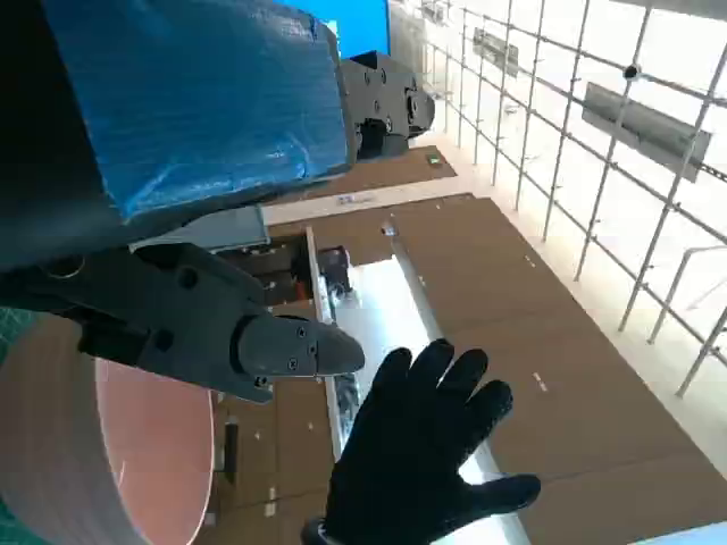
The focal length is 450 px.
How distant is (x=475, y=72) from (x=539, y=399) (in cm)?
313.6

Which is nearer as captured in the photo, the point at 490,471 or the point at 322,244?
the point at 490,471

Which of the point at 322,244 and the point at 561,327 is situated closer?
the point at 561,327

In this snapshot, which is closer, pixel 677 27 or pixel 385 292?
pixel 677 27

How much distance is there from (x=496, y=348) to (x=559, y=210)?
1.516 meters

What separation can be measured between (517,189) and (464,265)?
3.775 feet

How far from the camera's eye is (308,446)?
7.160 feet

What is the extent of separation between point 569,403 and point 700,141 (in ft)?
4.779

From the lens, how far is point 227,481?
2074 millimetres

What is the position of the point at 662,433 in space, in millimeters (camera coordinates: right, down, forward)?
(1349, 709, 1977)

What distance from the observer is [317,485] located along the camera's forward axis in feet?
6.662

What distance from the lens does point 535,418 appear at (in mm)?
2088

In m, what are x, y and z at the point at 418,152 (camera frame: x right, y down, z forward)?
(0.573, -1.241, 4.508)

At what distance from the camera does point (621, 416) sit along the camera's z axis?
205.5 cm

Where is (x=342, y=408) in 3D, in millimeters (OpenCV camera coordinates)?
(-104, 712, 2386)

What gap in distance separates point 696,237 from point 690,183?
0.300 m

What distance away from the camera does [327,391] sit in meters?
2.368

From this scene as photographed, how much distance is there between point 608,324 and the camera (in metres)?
2.697

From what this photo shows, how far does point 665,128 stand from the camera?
7.712 ft

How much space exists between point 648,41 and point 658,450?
2.109m

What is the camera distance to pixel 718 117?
2.099 meters
